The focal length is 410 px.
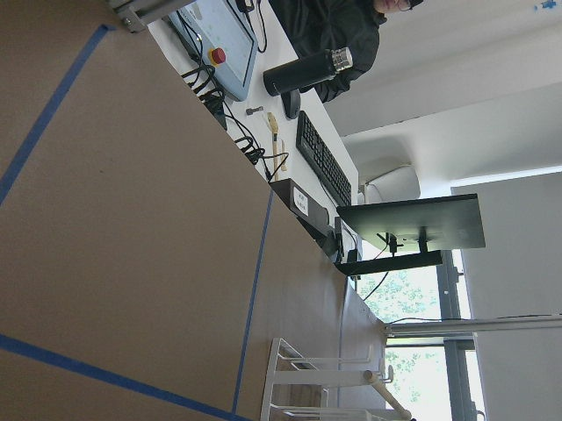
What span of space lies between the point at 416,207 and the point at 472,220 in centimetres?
17.8

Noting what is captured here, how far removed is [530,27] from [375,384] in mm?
2200

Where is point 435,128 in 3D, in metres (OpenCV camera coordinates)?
(0.853, -0.466, 2.253)

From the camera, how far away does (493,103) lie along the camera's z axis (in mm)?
2063

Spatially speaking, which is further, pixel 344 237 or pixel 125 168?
pixel 344 237

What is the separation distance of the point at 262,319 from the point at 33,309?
0.386 meters

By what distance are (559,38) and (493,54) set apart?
296 millimetres

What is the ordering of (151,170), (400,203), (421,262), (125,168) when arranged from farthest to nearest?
1. (421,262)
2. (400,203)
3. (151,170)
4. (125,168)

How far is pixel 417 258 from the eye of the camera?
113.0cm

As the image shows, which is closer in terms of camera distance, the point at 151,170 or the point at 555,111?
the point at 151,170

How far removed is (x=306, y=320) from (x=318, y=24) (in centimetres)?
113.3

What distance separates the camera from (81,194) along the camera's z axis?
406mm

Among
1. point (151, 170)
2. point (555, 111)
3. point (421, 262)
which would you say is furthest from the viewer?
point (555, 111)

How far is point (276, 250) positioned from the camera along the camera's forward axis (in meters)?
0.755

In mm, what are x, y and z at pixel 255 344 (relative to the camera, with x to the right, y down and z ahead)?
(-41, 207, 641)

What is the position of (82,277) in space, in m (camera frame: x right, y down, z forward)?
(-0.191, 0.062, 0.391)

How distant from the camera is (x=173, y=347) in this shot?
0.483 m

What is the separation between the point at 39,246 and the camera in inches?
14.16

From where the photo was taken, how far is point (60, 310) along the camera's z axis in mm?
366

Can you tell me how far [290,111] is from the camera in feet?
3.799

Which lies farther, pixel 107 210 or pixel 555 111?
pixel 555 111

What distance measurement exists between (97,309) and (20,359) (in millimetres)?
81

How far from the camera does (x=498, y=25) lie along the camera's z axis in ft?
6.831
